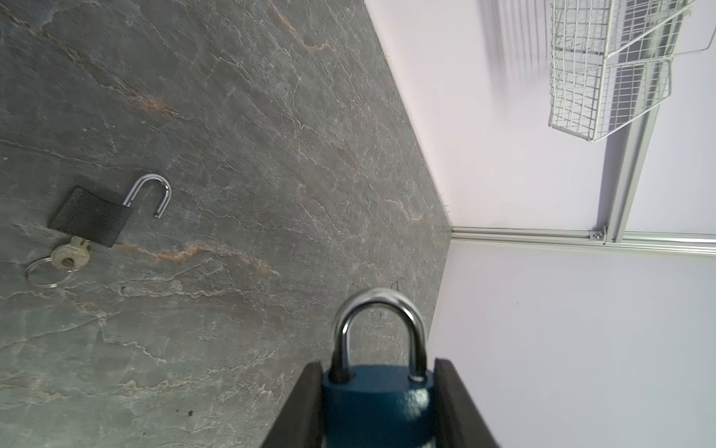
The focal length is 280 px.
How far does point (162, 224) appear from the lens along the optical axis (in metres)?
0.233

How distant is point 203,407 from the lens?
26.1 centimetres

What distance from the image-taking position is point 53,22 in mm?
183

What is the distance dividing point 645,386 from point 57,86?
2.976 feet

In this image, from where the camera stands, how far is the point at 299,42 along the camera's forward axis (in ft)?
1.118

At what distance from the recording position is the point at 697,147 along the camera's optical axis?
1.454 feet

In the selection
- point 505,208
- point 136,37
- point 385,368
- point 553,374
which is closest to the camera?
point 385,368

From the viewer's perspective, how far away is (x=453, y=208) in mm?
813

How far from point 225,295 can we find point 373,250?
0.260 meters

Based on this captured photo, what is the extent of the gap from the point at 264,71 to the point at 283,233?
166 mm

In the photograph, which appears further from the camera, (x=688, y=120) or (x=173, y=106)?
(x=688, y=120)

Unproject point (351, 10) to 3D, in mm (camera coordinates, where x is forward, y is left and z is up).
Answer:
(420, 9, 303)

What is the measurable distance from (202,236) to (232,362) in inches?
4.75

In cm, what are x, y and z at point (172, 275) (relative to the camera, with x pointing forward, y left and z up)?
(24.0, 15.3, -4.0)

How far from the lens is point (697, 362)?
500 millimetres

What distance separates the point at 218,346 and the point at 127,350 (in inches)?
2.75

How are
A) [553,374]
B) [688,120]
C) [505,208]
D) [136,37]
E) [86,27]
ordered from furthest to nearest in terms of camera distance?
[505,208] > [553,374] > [688,120] > [136,37] > [86,27]

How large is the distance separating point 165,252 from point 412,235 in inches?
18.60

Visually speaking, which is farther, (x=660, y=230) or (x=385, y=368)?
(x=660, y=230)

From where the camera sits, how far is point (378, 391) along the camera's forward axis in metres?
0.082

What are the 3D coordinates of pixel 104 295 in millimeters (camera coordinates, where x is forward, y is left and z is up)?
(207, 178, -47)

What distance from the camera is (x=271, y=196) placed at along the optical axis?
1.034 ft
